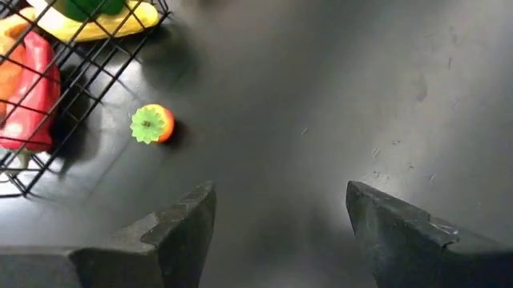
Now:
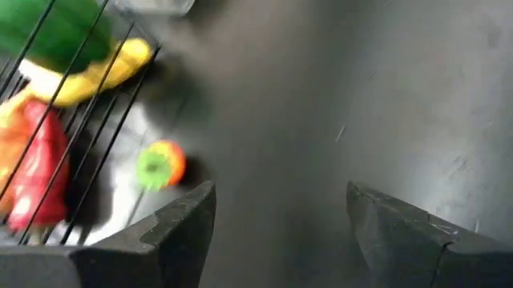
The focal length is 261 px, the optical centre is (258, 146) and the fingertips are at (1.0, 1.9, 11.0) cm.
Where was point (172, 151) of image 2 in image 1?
[165, 115]
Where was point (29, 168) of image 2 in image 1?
[23, 96]
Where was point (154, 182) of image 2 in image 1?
[145, 136]
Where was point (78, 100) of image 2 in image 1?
[78, 41]
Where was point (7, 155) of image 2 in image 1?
[1, 79]
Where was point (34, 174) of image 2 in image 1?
[28, 103]
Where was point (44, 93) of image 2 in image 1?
[50, 30]
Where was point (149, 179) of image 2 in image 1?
[141, 133]
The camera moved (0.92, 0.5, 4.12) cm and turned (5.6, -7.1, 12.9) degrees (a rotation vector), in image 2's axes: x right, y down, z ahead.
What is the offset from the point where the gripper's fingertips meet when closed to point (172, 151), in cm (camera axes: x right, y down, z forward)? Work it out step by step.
Match in image 1: (165, 115)
Lens distortion: small
Corrected for the turn = (165, 115) rotated by (-5.6, 7.1, -12.9) degrees = (199, 158)
Shift in x = 199 - 172 = 27 px
Pixels from centre = 199 - 258 = -59 px
Depth = (focal length * move right - pixels from centre * move ahead) / shift = (261 * 0.92 - (-59) * 4.12) / 27 = (240.12 - (-243.08)) / 27 = 483.2 / 27 = 17.9 cm
Right of the camera = (x - centre x) * depth / focal length = (172 - 258) * 17.9 / 261 = -5.9 cm
Down from the camera = (y - centre y) * depth / focal length = (151 - 146) * 17.9 / 261 = 0.3 cm
From the fingertips = (right, down, depth) - fingertips = (-5.9, 0.3, 17.9) - (1.0, 1.9, 11.0) = (-6.9, -1.6, 6.9) cm
If I closed now, would that point be between the fingertips? no
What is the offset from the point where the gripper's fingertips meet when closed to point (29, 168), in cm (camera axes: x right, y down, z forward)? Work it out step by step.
Match in image 1: (23, 96)
Lens distortion: small
Corrected for the turn = (23, 96) rotated by (-5.6, 7.1, -12.9) degrees = (75, 170)
Shift in x = 75 - 29 = 46 px
Pixels from centre = 75 - 258 = -183 px
Depth = (focal length * move right - pixels from centre * move ahead) / shift = (261 * 0.92 - (-183) * 4.12) / 46 = (240.12 - (-753.96)) / 46 = 994.08 / 46 = 21.6 cm
Right of the camera ≈ -19.3 cm
Down from the camera ≈ 1.9 cm
From the fingertips = (right, down, depth) - fingertips = (-19.3, 1.9, 21.6) - (1.0, 1.9, 11.0) = (-20.3, 0.0, 10.6) cm
If I closed now, would that point be between the fingertips? no
